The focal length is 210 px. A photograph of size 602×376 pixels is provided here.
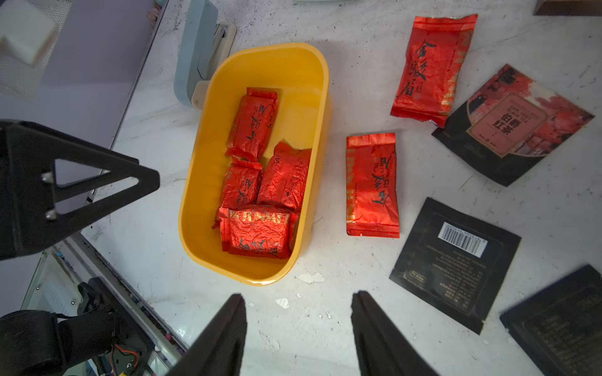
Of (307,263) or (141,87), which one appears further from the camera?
(141,87)

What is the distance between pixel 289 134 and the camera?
29.0 cm

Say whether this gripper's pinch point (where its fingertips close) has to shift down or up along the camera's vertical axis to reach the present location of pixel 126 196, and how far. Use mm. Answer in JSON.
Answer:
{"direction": "up", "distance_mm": 42}

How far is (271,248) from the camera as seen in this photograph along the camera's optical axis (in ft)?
0.807

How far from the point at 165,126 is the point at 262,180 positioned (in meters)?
0.263

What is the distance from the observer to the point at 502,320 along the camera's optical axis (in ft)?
0.593

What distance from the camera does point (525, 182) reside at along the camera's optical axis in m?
0.191

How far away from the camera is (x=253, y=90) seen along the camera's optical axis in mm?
301

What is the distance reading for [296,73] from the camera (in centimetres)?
27.1

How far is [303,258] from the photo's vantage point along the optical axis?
259 mm

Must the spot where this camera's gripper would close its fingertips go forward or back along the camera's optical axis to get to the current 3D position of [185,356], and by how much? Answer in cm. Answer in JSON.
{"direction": "back", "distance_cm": 3.9}

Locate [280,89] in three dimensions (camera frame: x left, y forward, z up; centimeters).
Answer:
(2.4, 30.5, 12.6)

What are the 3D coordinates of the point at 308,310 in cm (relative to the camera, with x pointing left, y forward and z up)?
(-1.3, 24.6, -13.9)

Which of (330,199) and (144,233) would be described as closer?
(330,199)

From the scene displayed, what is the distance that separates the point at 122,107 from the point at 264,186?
0.500m

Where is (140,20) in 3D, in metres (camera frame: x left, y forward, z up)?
(0.379, 0.508, 0.367)

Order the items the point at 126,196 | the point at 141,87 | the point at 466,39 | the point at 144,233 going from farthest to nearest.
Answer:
the point at 141,87 > the point at 144,233 > the point at 466,39 > the point at 126,196

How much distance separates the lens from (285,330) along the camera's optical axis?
25.3 centimetres

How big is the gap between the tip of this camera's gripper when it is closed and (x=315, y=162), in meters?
0.129

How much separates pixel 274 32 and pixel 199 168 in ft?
0.762

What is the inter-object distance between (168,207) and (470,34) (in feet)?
1.487

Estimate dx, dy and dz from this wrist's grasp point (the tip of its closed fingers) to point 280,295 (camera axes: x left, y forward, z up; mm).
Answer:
(21, 167, -79)

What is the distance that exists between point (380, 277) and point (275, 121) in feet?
0.744

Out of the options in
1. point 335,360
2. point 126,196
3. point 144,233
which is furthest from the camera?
point 144,233

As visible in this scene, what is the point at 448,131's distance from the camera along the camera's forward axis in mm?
218

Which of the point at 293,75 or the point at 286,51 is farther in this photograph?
the point at 293,75

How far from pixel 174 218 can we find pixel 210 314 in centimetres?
15.4
